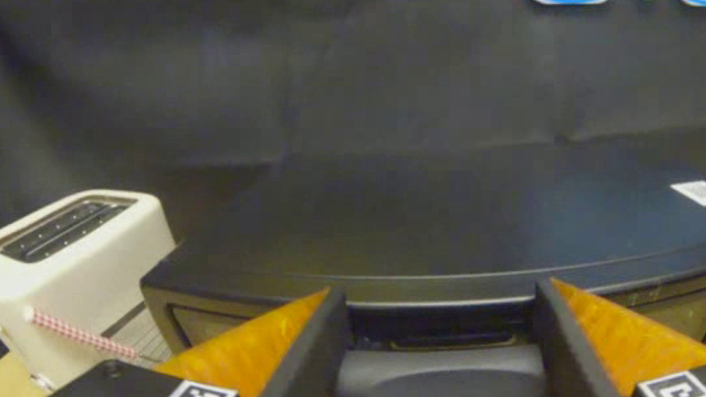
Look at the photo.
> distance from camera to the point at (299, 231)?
about 23 centimetres
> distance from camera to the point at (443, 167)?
about 33 centimetres
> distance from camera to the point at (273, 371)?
about 10 centimetres
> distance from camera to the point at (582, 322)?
about 11 centimetres
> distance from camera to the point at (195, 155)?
about 50 centimetres
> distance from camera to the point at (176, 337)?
about 20 centimetres
